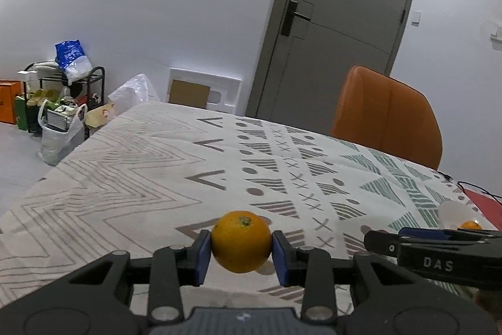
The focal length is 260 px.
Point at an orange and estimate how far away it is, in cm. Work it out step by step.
Pixel: (240, 235)
Endpoints: (241, 211), (241, 272)
Apparent size = 272 - 211 = 61 px
True size ~ 3.5 cm
Depth = focal length * true size / apparent size = 260 * 3.5 / 61 = 14.9 cm
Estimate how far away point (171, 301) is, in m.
0.065
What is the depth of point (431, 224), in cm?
31.1
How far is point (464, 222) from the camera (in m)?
0.298
